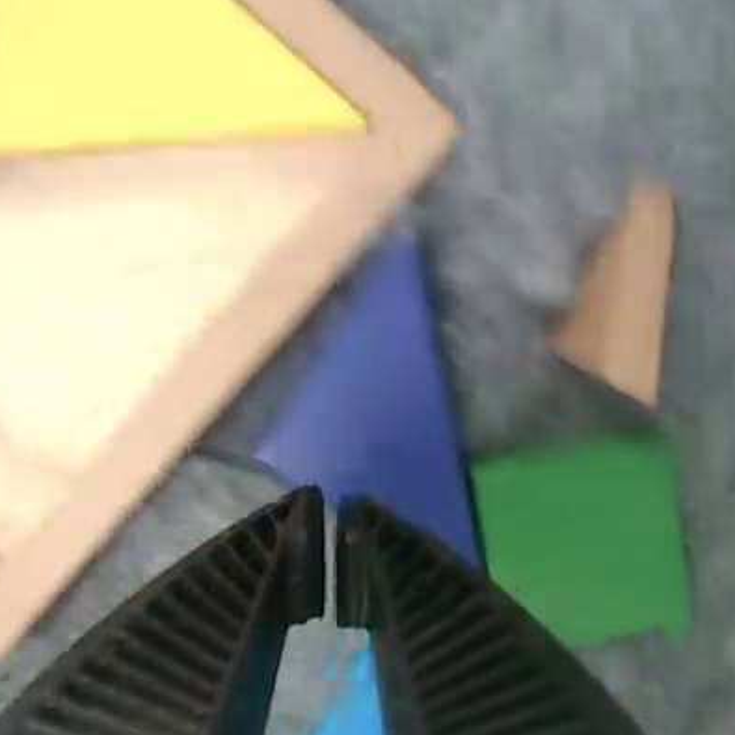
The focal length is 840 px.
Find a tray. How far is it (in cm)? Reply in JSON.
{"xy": [386, 134], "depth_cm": 14.2}
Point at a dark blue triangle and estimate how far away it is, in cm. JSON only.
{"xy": [378, 400], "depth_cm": 14.5}
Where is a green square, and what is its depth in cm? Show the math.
Pixel: (581, 536)
Endpoints: (569, 444), (596, 643)
Size in the image = √((596 − 569)² + (643 − 444)²) = 201 px
Actual size ≈ 3.7 cm
Distance = focal length × actual size ÷ size in the image = 840 × 3.7 ÷ 201 = 15.5 cm
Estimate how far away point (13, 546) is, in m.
0.147
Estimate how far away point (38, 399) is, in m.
0.146
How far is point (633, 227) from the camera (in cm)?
14.8
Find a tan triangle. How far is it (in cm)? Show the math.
Pixel: (626, 302)
Endpoints: (579, 284), (669, 295)
Size in the image = √((669 − 579)² + (295 − 284)²) = 91 px
Actual size ≈ 1.6 cm
Distance = focal length × actual size ÷ size in the image = 840 × 1.6 ÷ 91 = 14.8 cm
